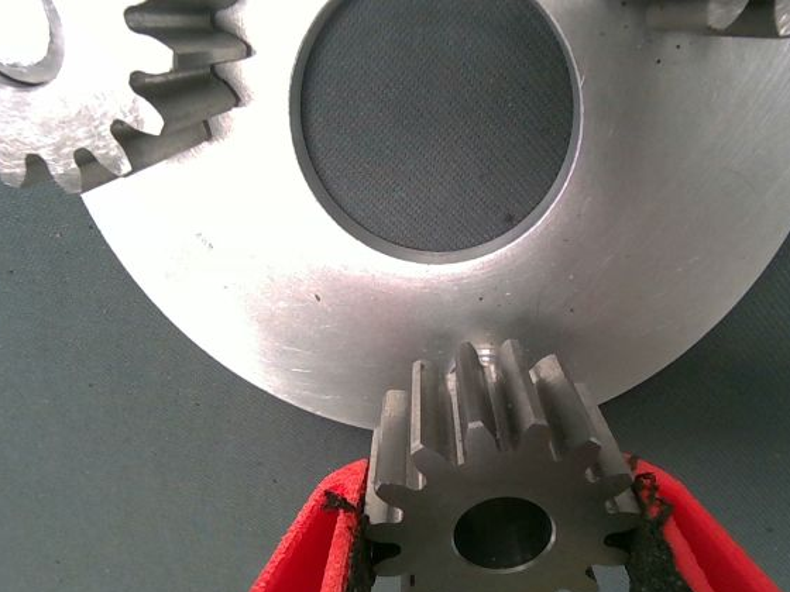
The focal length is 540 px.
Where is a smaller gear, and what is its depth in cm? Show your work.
Pixel: (500, 494)
Endpoints: (367, 505), (623, 459)
Apparent size = √((623 - 367)² + (505 - 459)²) = 260 px
True size ≈ 3.8 cm
Depth = focal length · true size / apparent size = 540 · 3.8 / 260 = 7.9 cm
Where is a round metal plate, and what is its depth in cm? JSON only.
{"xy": [703, 134], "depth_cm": 9.4}
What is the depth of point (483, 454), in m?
0.074
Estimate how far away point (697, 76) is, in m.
0.090
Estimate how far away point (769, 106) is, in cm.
9.1
